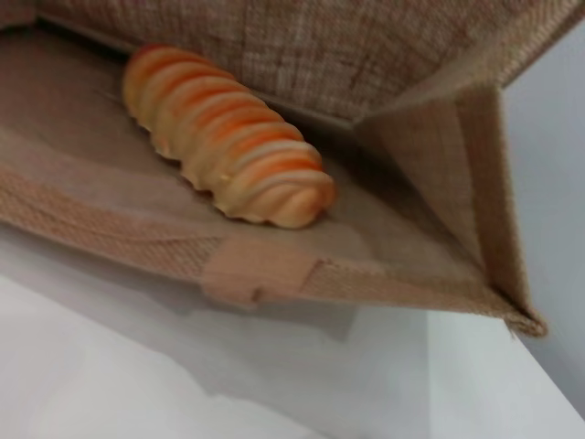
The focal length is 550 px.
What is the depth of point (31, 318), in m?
0.19
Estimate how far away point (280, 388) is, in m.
0.22
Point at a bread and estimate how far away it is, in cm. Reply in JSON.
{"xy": [232, 137], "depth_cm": 24.1}
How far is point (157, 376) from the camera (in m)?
0.20
